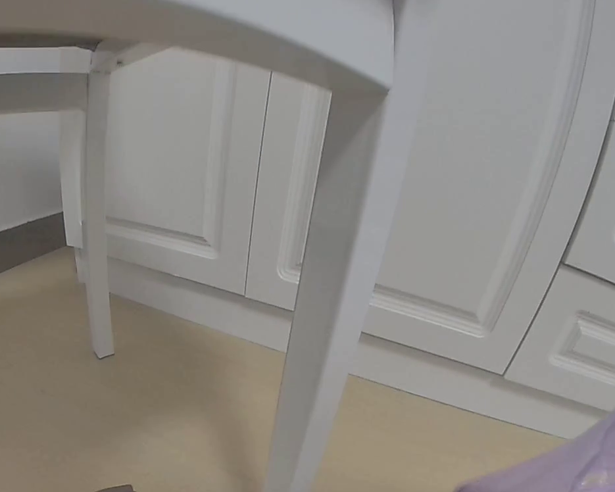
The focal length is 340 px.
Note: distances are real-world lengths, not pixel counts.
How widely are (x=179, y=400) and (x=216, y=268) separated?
0.672ft

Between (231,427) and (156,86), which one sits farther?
(156,86)

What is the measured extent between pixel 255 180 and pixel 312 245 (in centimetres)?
34.1

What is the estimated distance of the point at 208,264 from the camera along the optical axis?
1.681ft

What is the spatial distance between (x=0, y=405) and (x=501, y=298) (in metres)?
0.67

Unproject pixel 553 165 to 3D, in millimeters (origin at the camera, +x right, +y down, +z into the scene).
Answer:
(282, -105, 353)

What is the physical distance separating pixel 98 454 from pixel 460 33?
61.3 cm

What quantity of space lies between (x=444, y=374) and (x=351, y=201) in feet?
1.43

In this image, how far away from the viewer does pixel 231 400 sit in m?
0.41

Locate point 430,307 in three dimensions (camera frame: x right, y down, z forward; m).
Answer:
(0.165, 0.078, 0.439)

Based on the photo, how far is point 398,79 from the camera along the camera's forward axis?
11.1 cm

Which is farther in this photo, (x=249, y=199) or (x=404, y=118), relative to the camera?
(x=249, y=199)

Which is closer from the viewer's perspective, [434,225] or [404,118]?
[404,118]

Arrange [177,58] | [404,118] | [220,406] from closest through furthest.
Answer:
[404,118] < [220,406] < [177,58]

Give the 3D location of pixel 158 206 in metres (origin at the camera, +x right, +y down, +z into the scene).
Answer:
(-0.229, -0.067, 0.512)

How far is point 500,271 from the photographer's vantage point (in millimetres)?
400

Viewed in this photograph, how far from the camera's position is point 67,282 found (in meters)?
0.62

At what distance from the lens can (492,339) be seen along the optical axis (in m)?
0.42

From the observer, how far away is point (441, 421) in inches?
17.10

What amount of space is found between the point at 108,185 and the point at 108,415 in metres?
0.37

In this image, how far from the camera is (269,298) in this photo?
501mm

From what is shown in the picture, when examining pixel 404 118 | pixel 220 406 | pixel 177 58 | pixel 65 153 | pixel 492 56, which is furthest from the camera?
pixel 65 153

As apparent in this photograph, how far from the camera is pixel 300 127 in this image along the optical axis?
42.5cm
